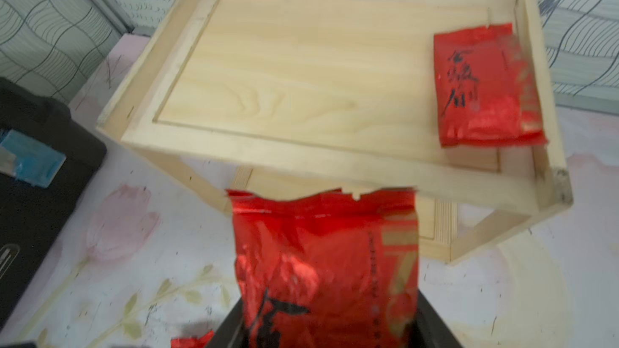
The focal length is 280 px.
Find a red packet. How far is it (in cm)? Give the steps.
Pixel: (327, 251)
Edge pixels: (242, 294), (416, 294)
Span in the image = 416 - 242 = 174 px
Physical span: about 4.4 cm
Depth = focal length * physical span / span in the image = 280 * 4.4 / 174 = 7.1 cm
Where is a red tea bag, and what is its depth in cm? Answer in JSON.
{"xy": [488, 100], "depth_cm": 16.8}
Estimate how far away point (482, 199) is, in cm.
16.7
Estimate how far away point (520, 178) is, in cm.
16.9
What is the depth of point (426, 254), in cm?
33.3
